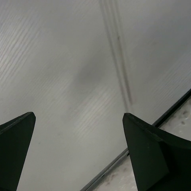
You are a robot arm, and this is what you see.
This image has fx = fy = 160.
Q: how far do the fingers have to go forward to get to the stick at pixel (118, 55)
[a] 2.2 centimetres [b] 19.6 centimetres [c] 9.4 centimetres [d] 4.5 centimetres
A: c
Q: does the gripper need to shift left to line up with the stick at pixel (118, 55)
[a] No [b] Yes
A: a
